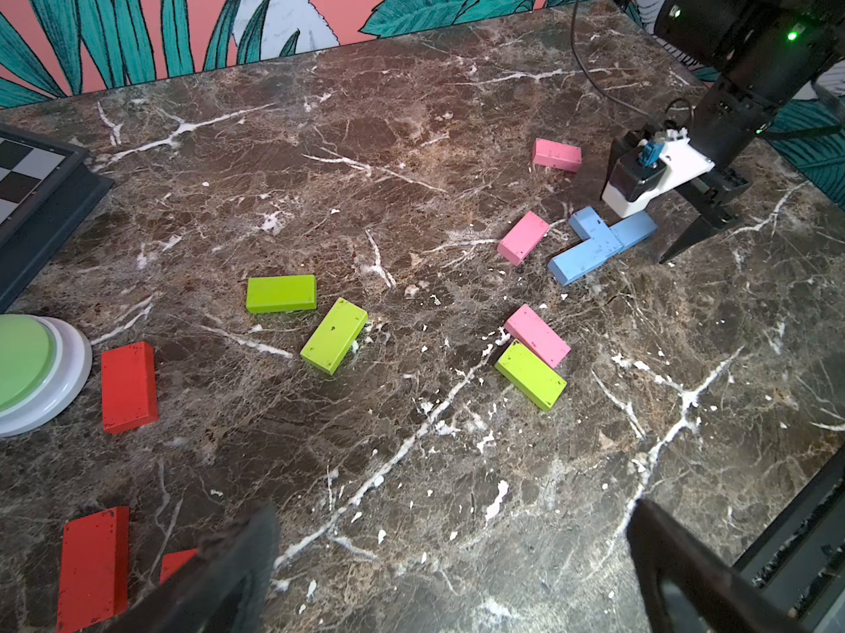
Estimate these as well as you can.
Query: Which is nearer the gripper: the red block near 129,387, or the paired lime green block near 531,374?
(A) the red block (B) the paired lime green block
Result: B
Query: Operator check: the paired pink block near 536,335 left or right of TCP?
(A) left (B) right
Result: B
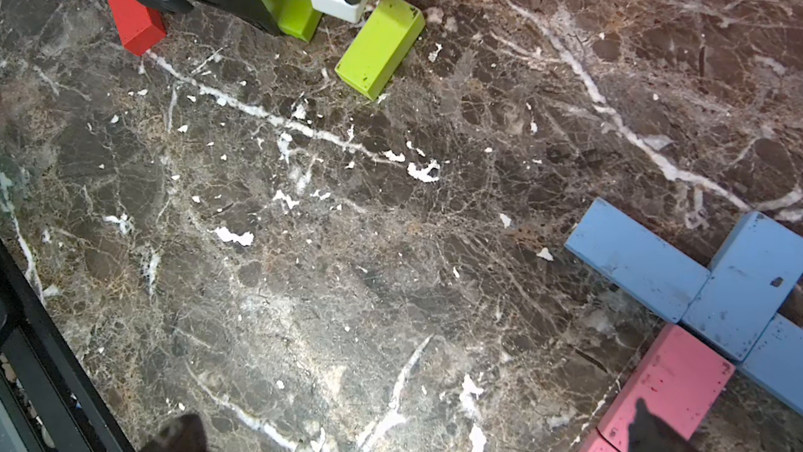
Query: Operator check: the pink blocks near 667,379 left or right of TCP?
(A) left (B) right
Result: B
